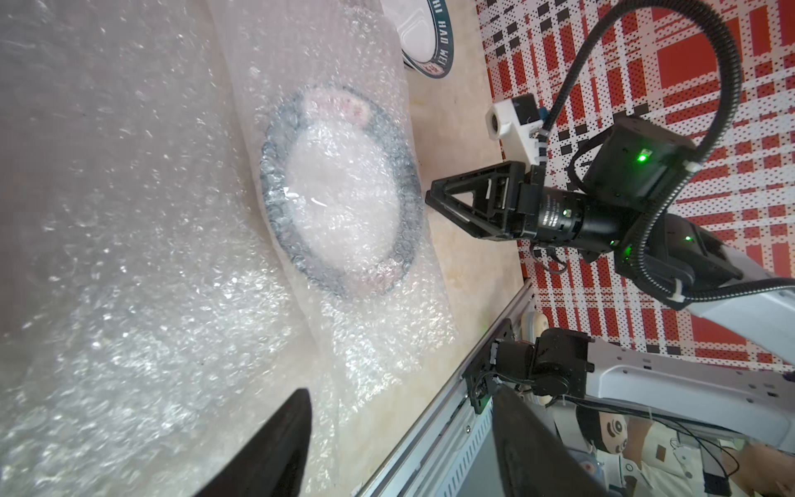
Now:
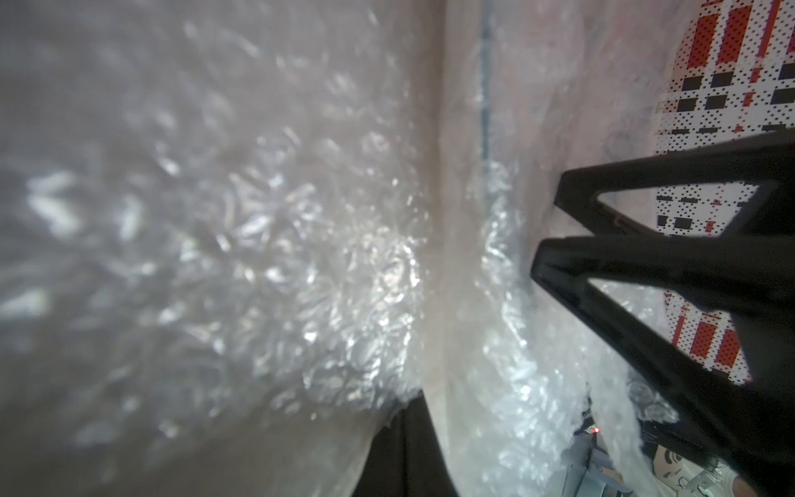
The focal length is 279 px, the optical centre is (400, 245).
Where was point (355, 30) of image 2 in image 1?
[240, 232]
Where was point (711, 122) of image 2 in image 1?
hidden
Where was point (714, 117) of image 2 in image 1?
hidden
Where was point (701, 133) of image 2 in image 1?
hidden
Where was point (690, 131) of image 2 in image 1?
hidden
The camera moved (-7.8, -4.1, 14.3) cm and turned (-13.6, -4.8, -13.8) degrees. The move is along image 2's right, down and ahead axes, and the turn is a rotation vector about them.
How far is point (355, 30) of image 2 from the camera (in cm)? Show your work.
In image 1: (240, 232)
Lens distortion: small, but non-square pixels can throw off triangulation
Depth ≈ 5.5 cm
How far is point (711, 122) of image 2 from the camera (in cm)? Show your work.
In image 1: hidden, so can't triangulate
Depth ≈ 46.8 cm
